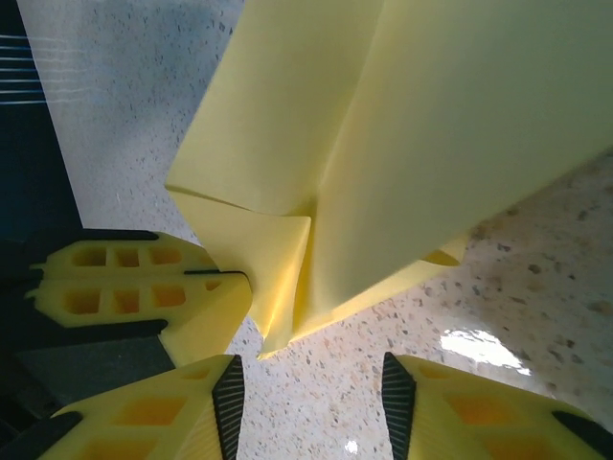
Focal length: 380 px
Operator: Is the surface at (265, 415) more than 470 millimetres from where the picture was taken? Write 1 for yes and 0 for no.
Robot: 0
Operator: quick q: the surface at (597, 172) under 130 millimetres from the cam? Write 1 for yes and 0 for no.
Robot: 1
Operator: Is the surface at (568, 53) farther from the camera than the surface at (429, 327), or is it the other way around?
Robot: surface at (429, 327)
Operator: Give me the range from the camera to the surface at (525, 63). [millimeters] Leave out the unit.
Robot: 71
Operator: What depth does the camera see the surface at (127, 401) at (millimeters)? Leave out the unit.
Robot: 67
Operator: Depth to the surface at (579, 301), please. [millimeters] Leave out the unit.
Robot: 77
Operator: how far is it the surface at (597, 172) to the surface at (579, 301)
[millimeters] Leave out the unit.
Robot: 27
